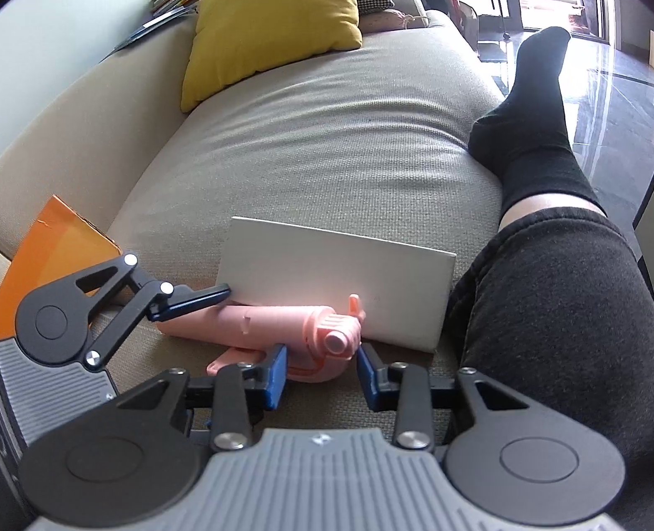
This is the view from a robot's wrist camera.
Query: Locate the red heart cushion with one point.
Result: I can't tell, because I don't see any red heart cushion.
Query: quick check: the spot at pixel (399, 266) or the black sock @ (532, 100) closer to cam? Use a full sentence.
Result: In the depth comparison of the spot at pixel (399, 266) and the black sock @ (532, 100), the closer one is the spot at pixel (399, 266).
